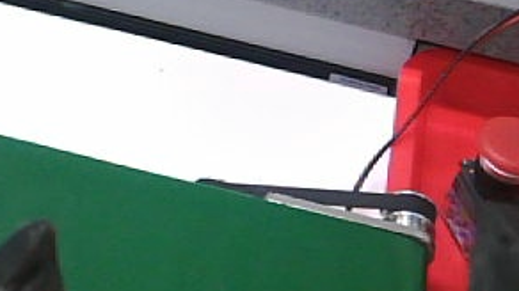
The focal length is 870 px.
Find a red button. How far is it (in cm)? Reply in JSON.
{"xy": [514, 146], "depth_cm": 43.4}
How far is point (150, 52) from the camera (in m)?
0.567
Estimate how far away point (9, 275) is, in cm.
9.5
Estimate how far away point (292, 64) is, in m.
0.574
